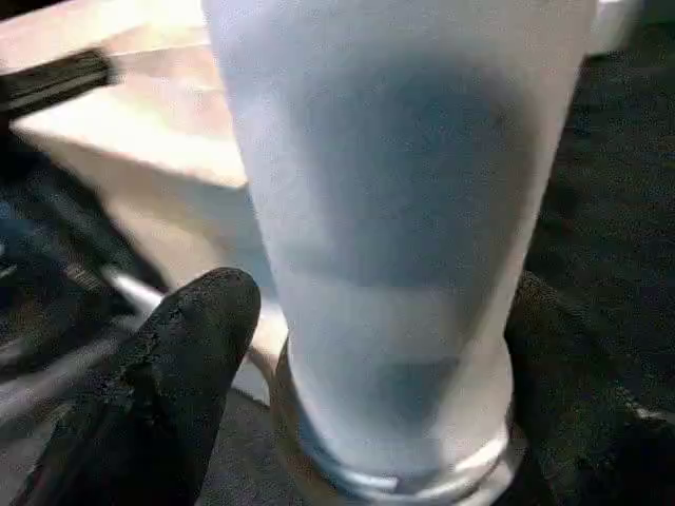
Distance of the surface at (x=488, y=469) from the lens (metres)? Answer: around 0.075 m
